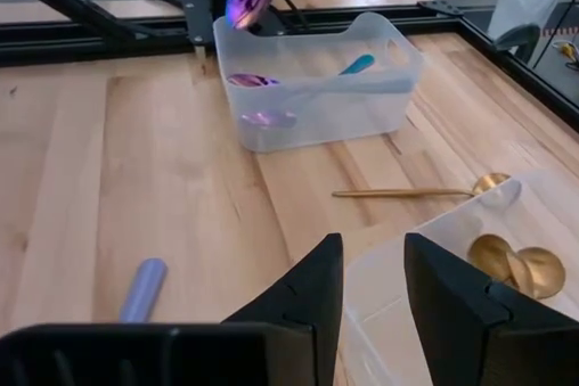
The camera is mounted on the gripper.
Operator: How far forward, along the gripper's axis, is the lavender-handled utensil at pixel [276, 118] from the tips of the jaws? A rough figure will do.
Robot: 25 centimeters
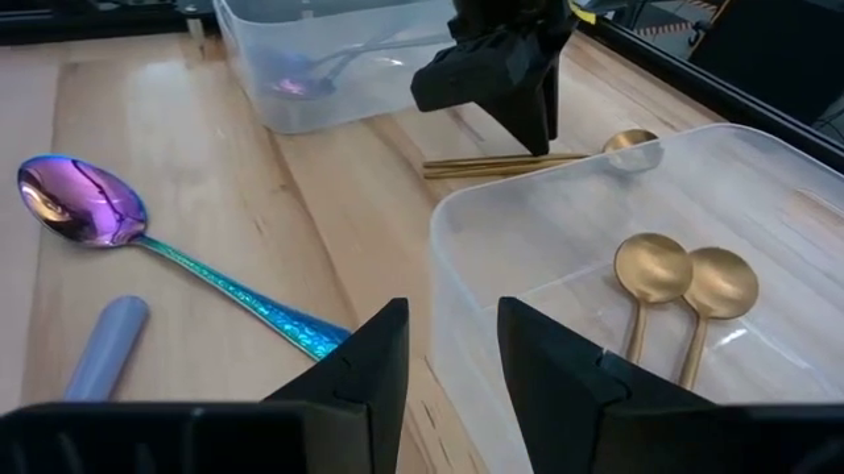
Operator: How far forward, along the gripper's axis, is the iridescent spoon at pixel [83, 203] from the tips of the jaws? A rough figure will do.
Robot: 11 centimeters
